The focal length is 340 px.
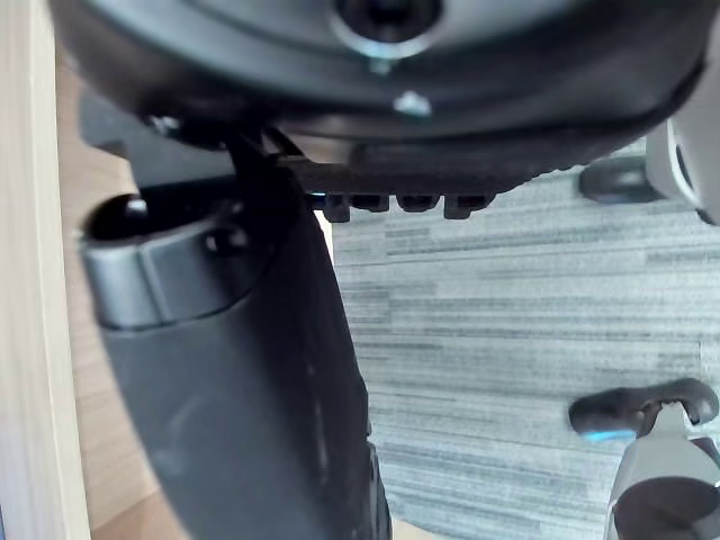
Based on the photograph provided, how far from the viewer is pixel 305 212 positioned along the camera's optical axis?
66 mm

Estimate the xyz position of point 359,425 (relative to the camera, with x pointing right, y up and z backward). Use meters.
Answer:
(-0.002, -0.039, -0.087)

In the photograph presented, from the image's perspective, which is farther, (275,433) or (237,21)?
(275,433)

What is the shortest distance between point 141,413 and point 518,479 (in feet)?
2.277

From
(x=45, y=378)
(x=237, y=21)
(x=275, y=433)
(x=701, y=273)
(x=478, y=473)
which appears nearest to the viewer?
(x=237, y=21)

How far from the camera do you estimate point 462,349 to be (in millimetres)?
620

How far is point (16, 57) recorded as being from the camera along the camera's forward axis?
0.253m

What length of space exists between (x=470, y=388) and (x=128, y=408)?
0.629 m

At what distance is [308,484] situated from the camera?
70mm

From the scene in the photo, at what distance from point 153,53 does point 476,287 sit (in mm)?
609

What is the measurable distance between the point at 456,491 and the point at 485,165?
2.371 feet

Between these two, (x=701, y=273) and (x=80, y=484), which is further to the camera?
(x=701, y=273)

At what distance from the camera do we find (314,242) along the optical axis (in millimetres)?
68

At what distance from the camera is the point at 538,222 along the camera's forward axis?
56.2 cm

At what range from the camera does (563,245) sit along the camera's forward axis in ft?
1.801

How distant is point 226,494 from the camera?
67 mm

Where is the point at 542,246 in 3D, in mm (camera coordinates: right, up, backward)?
(290, 48, -561)

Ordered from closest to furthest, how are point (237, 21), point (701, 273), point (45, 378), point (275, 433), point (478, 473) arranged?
point (237, 21), point (275, 433), point (45, 378), point (701, 273), point (478, 473)

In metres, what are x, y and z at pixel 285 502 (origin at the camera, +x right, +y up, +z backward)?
(-0.017, -0.046, -0.069)

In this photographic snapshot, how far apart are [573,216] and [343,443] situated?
0.587 metres

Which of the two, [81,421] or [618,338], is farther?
[618,338]

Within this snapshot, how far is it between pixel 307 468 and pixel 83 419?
13.31 inches

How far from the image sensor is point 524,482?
0.586m
